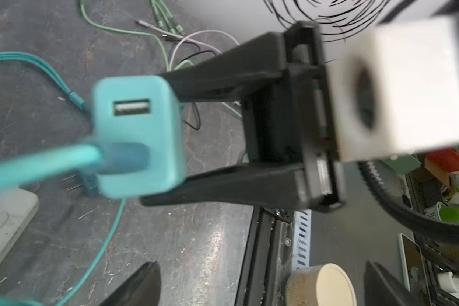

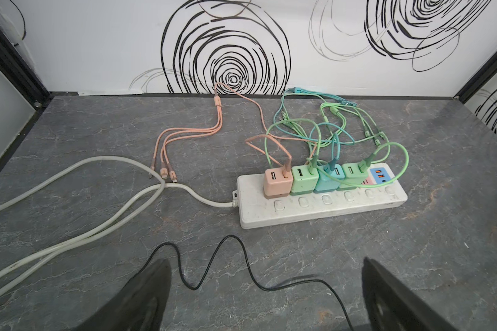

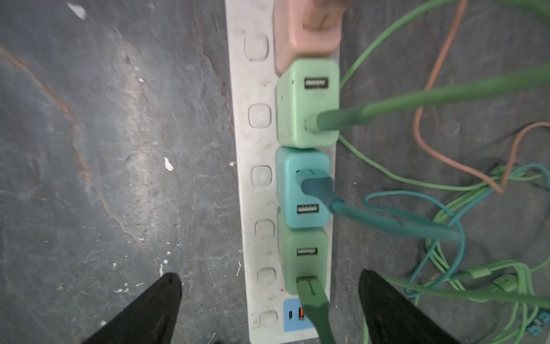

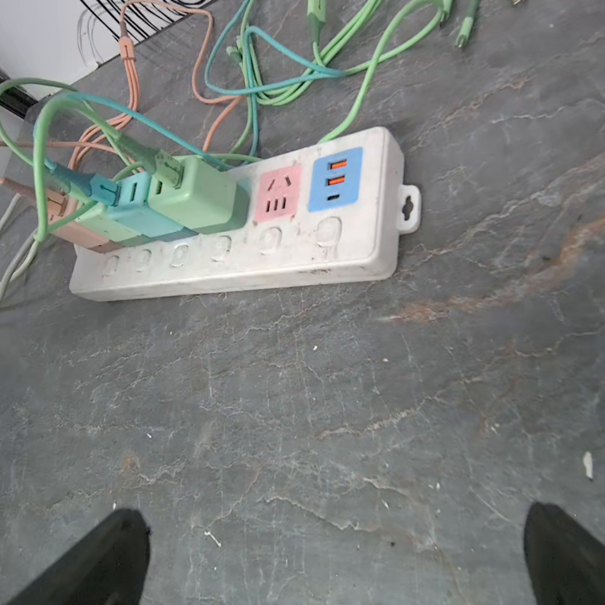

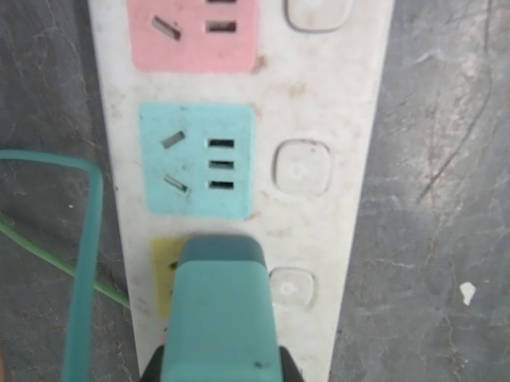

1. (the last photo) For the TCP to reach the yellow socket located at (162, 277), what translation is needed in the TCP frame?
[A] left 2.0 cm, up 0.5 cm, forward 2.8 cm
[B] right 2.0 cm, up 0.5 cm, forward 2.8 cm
A
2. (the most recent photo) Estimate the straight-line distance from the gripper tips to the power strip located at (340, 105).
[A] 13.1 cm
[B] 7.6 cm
B
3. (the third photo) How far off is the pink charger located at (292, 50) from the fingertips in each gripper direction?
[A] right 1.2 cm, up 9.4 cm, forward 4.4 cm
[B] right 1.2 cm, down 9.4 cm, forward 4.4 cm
A
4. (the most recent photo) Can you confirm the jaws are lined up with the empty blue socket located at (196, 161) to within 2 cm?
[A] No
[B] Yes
A
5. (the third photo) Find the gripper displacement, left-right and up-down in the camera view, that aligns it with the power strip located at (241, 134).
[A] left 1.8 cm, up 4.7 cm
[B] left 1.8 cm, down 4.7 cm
A
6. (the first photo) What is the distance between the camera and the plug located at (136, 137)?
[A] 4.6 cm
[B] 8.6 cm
B
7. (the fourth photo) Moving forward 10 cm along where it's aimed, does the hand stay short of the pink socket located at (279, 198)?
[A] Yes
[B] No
A
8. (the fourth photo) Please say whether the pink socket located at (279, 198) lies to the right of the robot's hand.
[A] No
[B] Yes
A
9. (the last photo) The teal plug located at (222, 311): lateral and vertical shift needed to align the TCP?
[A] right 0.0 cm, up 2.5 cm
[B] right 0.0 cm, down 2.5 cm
A
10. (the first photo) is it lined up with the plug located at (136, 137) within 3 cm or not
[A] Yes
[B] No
B
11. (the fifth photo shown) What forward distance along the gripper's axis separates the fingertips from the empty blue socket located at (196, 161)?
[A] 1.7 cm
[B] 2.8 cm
B
